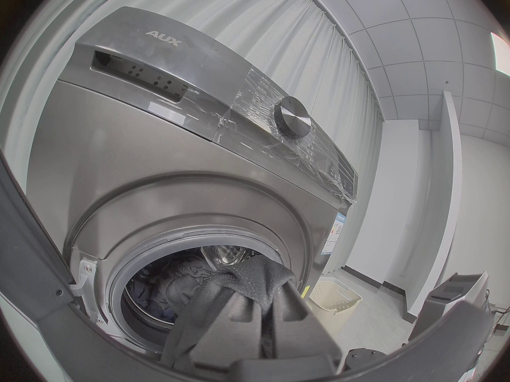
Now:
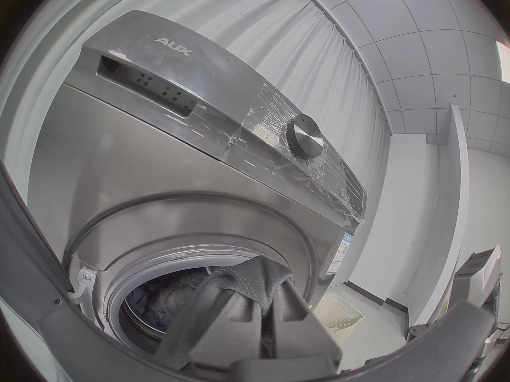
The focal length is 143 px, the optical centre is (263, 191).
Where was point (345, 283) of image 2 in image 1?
[342, 268]
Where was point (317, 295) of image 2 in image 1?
[314, 276]
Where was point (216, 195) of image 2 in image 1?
[209, 174]
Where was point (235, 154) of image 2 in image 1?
[226, 135]
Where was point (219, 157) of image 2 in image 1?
[210, 138]
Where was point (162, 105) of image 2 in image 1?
[155, 92]
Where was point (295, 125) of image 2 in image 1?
[282, 107]
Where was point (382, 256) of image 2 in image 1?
[377, 240]
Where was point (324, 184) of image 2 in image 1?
[314, 163]
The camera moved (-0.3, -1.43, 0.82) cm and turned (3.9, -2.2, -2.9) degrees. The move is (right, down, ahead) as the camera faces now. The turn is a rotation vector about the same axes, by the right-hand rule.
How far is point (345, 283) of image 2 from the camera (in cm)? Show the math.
In image 1: (342, 268)
Lens distortion: too large to triangulate
Depth: about 184.6 cm
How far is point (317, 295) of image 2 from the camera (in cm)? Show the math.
In image 1: (314, 276)
Lens distortion: too large to triangulate
Depth: about 29.8 cm
